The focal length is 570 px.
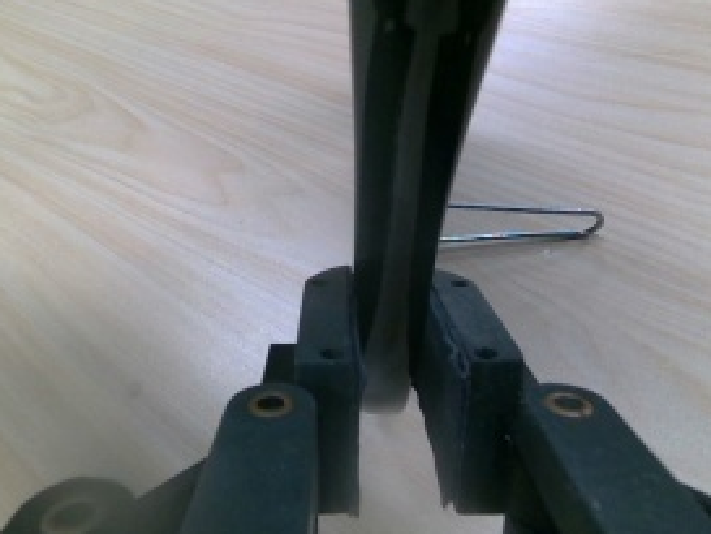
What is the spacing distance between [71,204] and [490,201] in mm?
202

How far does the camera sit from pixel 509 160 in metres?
0.245

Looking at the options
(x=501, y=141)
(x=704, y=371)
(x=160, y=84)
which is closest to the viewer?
(x=704, y=371)

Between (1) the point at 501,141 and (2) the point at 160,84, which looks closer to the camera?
(1) the point at 501,141

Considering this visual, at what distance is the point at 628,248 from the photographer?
20.9 centimetres

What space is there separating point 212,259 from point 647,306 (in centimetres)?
16.6

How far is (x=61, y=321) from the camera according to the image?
23.3cm

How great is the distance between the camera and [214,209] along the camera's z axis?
10.11 inches

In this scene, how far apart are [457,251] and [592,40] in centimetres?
14.5

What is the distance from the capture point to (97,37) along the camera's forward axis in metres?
0.379

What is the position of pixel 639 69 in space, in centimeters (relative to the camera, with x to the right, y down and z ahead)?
(13.0, -9.1, 26.5)

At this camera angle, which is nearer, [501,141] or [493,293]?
[493,293]

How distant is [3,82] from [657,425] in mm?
412

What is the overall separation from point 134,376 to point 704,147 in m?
0.241

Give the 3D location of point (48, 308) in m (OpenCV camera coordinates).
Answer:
(-0.133, 0.018, 0.238)

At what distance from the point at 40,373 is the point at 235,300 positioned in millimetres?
82

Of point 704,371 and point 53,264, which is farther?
point 53,264

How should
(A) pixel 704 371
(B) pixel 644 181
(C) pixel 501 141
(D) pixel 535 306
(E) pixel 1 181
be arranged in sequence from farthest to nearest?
(E) pixel 1 181
(C) pixel 501 141
(B) pixel 644 181
(D) pixel 535 306
(A) pixel 704 371

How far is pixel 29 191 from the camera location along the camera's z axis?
0.952 feet

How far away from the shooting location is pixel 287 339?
0.209 m

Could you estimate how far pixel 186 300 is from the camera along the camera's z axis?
0.228m

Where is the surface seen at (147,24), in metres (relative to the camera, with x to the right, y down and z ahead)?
(-0.140, -0.162, 0.376)

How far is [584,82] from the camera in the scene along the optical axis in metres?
0.266
